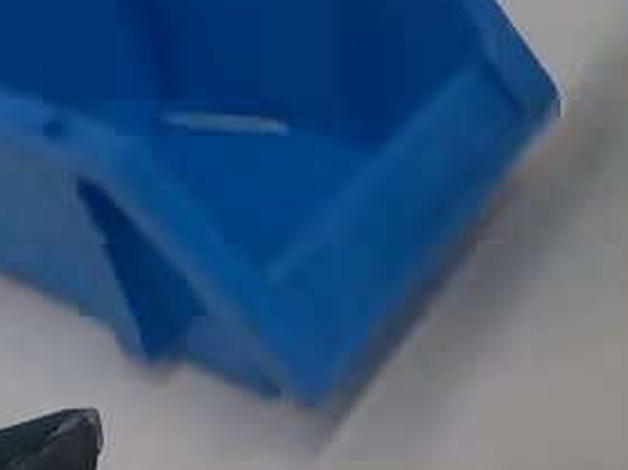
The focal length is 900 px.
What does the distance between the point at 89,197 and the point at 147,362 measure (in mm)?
59

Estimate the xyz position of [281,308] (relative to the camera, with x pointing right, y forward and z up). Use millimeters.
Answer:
(-7, 202, -17)

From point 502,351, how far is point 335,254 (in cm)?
6.3

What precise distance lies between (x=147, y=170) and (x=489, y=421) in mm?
108

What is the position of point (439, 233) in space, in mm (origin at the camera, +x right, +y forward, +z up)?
(33, 237, 0)

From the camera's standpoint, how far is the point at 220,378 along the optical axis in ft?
0.836

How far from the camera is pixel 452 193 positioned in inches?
9.52

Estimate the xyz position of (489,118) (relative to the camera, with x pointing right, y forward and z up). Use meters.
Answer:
(0.048, 0.251, 0.032)

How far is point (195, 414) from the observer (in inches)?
9.67

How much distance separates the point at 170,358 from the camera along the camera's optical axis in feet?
0.865

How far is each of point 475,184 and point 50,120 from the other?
0.369 ft

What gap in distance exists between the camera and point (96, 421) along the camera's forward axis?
0.331 ft

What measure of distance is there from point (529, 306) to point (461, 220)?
1.40 inches

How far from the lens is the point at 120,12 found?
1.111 ft

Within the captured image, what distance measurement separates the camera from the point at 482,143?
250mm

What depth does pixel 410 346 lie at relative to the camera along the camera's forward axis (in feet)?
0.827

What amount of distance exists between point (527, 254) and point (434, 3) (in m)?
0.078

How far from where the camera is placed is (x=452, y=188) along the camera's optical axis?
0.794 feet
